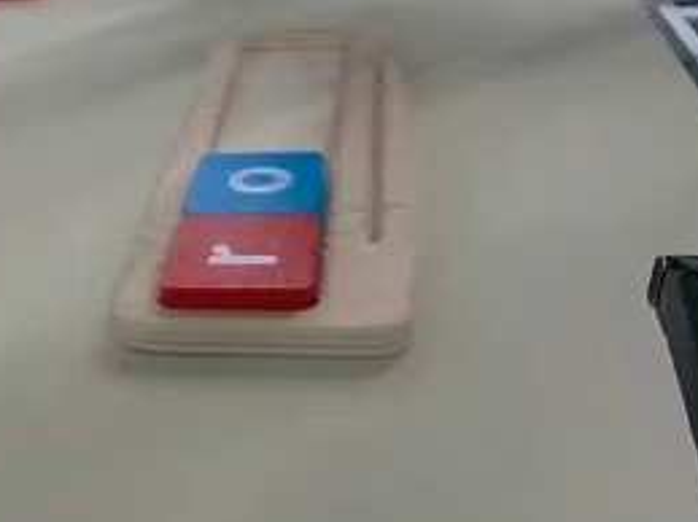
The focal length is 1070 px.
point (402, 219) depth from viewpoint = 22.5 cm
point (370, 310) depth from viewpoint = 19.6 cm
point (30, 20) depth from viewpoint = 36.3 cm
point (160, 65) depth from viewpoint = 31.7 cm
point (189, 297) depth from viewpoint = 19.6 cm
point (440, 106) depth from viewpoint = 28.8 cm
